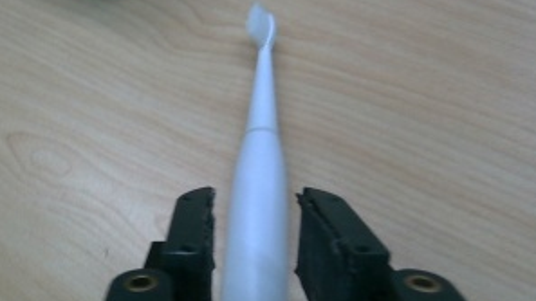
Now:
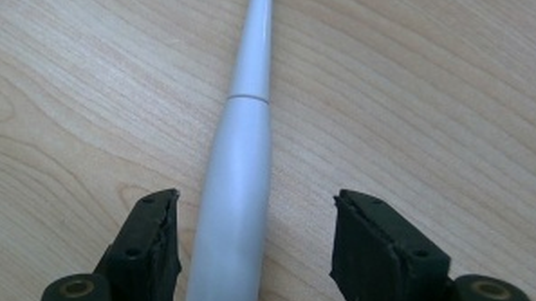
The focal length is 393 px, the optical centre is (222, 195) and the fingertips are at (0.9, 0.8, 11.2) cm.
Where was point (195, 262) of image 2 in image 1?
[227, 261]
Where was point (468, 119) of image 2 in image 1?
[454, 142]
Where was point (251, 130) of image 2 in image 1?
[267, 154]
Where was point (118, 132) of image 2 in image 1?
[155, 176]
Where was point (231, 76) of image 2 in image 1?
[246, 120]
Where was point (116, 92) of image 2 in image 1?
[153, 147]
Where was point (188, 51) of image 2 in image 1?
[210, 114]
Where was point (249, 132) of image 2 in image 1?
[266, 155]
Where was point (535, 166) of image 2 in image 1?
[525, 171]
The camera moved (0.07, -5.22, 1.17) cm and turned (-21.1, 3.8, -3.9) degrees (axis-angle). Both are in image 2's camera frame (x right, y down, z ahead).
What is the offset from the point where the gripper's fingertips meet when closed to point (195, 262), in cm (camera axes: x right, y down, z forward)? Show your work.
Same point in image 1: (227, 261)
Lens distortion: small
With the camera's turn undone = (227, 261) rotated by (21.1, -3.8, 3.9) degrees = (201, 114)
Disparity in y = 114 - 262 = -148 px
Pixels from centre = 114 - 195 = -81 px
Depth = (focal length · move down - pixels from centre · move ahead) / disparity = (393 · (-5.22) - (-81) · 1.17) / (-148) = (-2051.46 - (-94.77)) / (-148) = -1956.69 / (-148) = 13.2 cm
Right of the camera = (x - centre x) · depth / focal length = (195 - 222) · 13.2 / 393 = -0.9 cm
Down from the camera = (y - centre y) · depth / focal length = (262 - 195) · 13.2 / 393 = 2.3 cm
Offset = (right, down, depth) - fingertips = (-0.9, 2.3, 13.2) - (0.9, 0.8, 11.2) = (-1.8, 1.5, 2.0) cm
Between the fingers? no
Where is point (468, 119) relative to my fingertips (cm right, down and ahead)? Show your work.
Same point in image 1: (454, 142)
Lens distortion: small
With the camera's turn undone = (454, 142) rotated by (21.1, -3.8, 3.9) degrees = (453, 2)
Disparity in y = 2 - 119 = -117 px
Pixels from centre = 2 - 195 = -193 px
Depth = (focal length · move down - pixels from centre · move ahead) / disparity = (393 · (-5.22) - (-193) · 1.17) / (-117) = (-2051.46 - (-225.81)) / (-117) = -1825.65 / (-117) = 15.6 cm
Right of the camera = (x - centre x) · depth / focal length = (468 - 222) · 15.6 / 393 = 9.8 cm
Down from the camera = (y - centre y) · depth / focal length = (119 - 195) · 15.6 / 393 = -3.0 cm
Offset = (right, down, depth) - fingertips = (9.8, -3.0, 15.6) - (0.9, 0.8, 11.2) = (8.9, -3.8, 4.4) cm
Between the fingers? no
